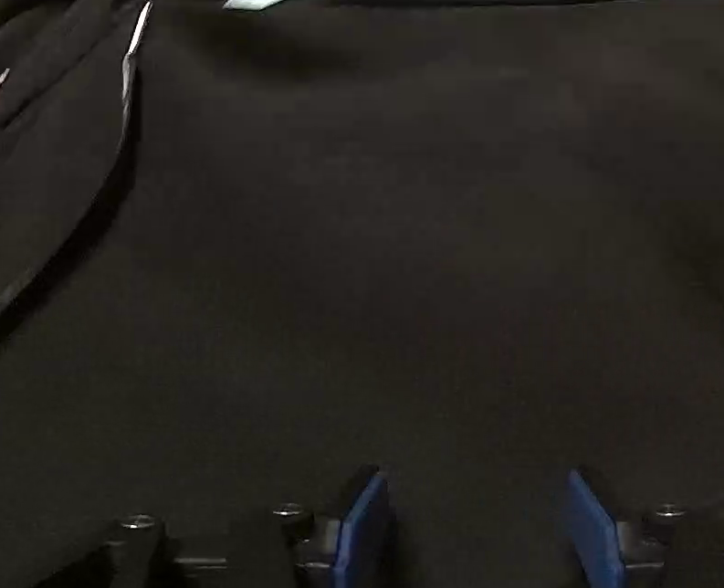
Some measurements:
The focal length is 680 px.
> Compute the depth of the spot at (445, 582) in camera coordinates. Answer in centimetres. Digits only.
13.1
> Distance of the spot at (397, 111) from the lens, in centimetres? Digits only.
20.7
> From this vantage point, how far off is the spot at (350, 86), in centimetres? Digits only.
21.5
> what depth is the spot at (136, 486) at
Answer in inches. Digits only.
6.0
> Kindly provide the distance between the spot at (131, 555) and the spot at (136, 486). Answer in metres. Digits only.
0.071
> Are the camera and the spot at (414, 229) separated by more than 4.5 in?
yes
